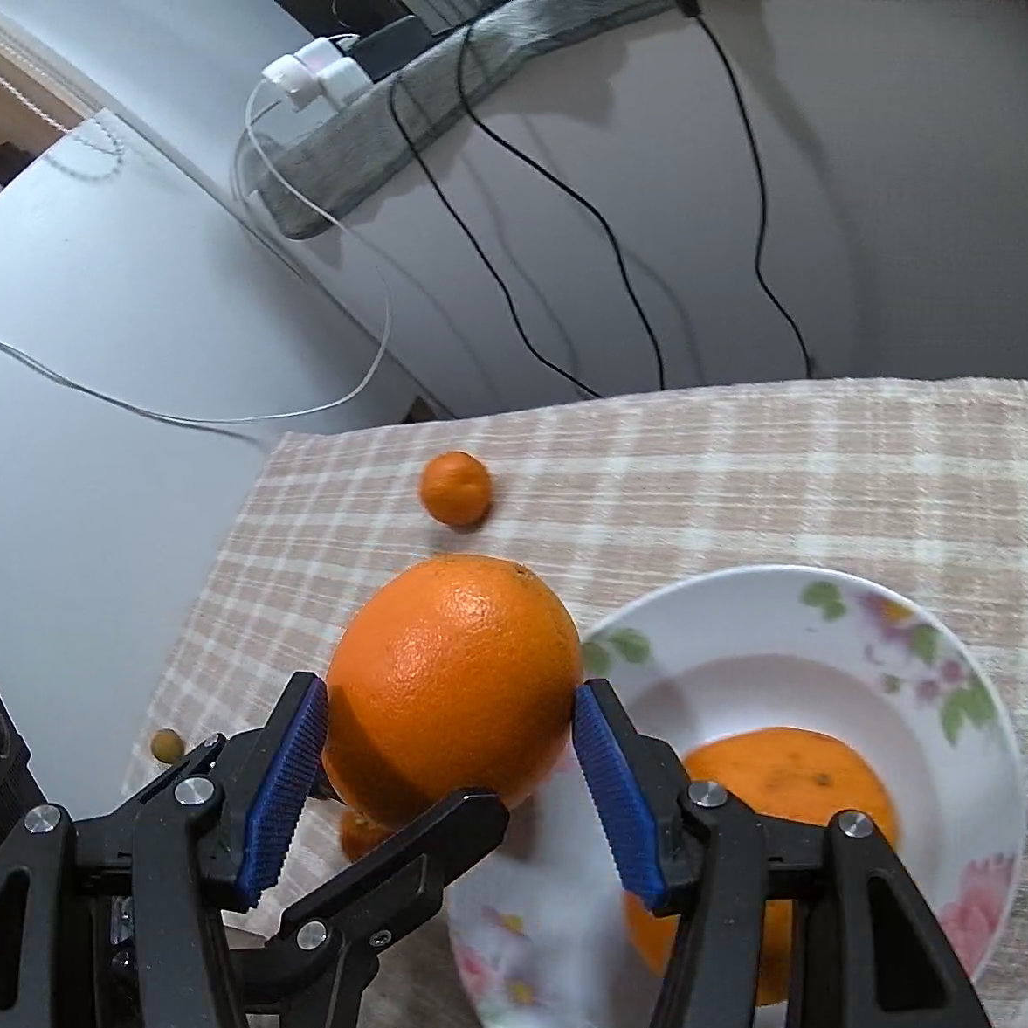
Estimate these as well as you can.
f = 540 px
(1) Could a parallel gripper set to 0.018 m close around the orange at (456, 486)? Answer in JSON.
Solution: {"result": false}
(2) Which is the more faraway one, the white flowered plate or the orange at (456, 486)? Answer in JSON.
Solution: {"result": "orange"}
